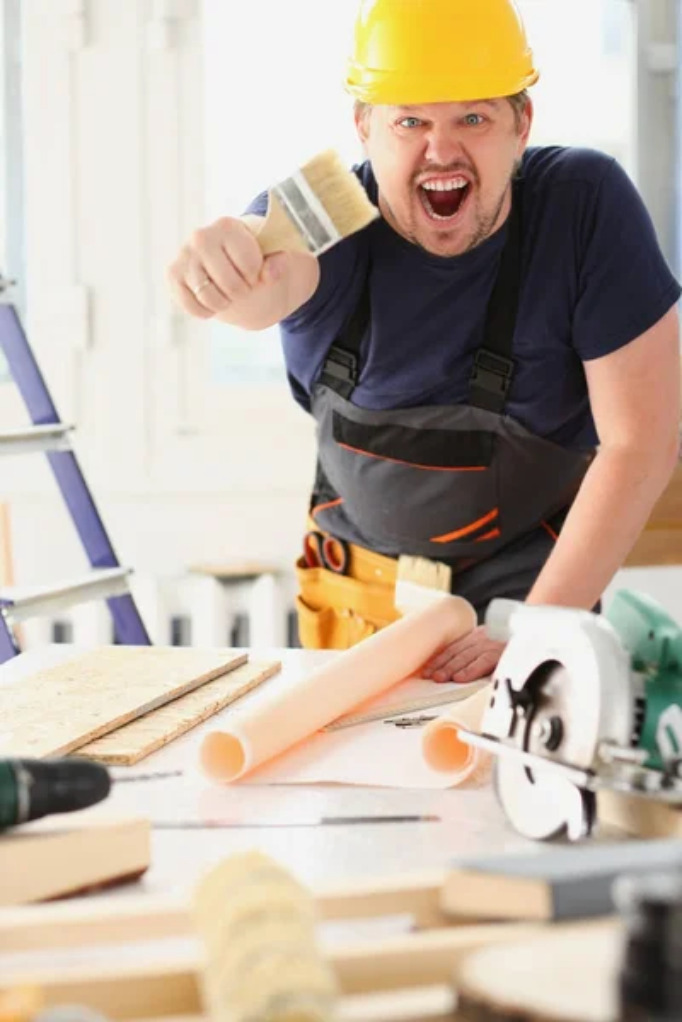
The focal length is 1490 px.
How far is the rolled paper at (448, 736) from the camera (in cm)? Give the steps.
Edges: (489, 683), (458, 784)
Real size ≈ 9.1 cm
Apparent size = sqrt((489 - 458)^2 + (784 - 683)^2) = 106 px
Depth = focal length * real size / apparent size = 1490 * 9.1 / 106 = 127.9 cm
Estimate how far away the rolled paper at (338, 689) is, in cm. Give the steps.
Edges: (202, 771), (471, 608)
Real size ≈ 31.1 cm
Apparent size = sqrt((471 - 202)^2 + (771 - 608)^2) = 315 px
Depth = focal length * real size / apparent size = 1490 * 31.1 / 315 = 147.1 cm
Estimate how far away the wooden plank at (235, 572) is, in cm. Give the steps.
Edges: (190, 573), (280, 569)
Real size ≈ 20.1 cm
Apparent size = sqrt((280 - 190)^2 + (573 - 569)^2) = 90 px
Depth = focal length * real size / apparent size = 1490 * 20.1 / 90 = 332.8 cm
